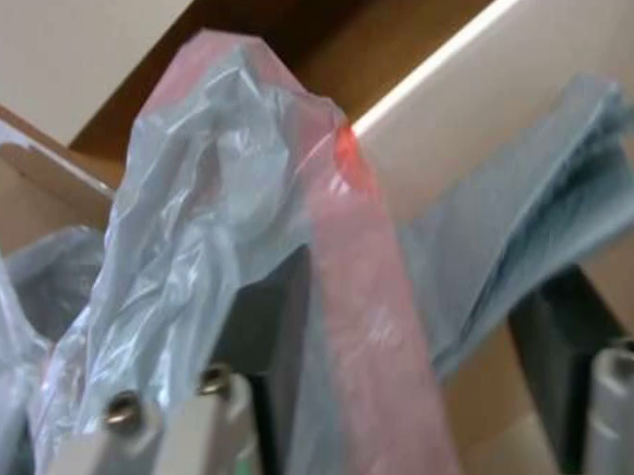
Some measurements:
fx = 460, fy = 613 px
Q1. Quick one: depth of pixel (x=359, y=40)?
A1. approx. 21.1 in

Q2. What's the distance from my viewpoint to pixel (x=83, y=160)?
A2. approx. 16.9 in

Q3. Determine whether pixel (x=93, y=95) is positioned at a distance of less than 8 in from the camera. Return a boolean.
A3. false

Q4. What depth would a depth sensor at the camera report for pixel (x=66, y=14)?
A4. approx. 13.3 in

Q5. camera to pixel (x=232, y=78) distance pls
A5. approx. 7.0 in

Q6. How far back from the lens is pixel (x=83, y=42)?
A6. approx. 13.9 in

